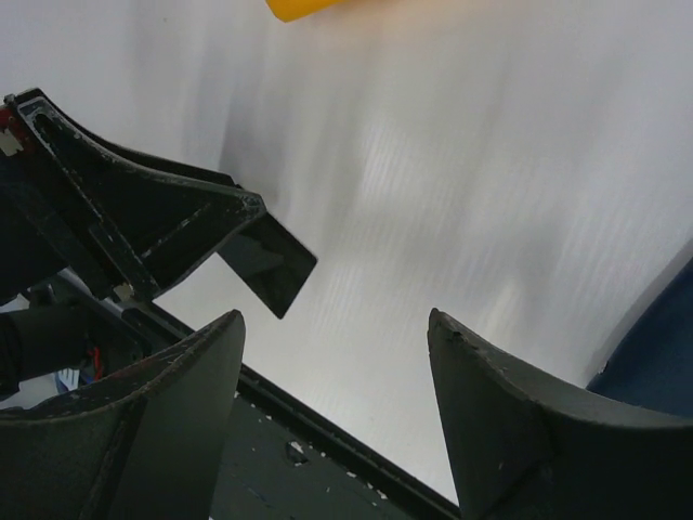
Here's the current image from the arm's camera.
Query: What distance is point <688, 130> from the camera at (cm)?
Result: 16.5 cm
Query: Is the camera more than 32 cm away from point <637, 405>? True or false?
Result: False
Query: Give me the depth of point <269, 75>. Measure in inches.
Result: 10.6 in
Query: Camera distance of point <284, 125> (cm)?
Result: 26.7 cm
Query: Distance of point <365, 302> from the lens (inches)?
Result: 9.9 in
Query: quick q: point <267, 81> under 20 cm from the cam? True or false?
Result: False
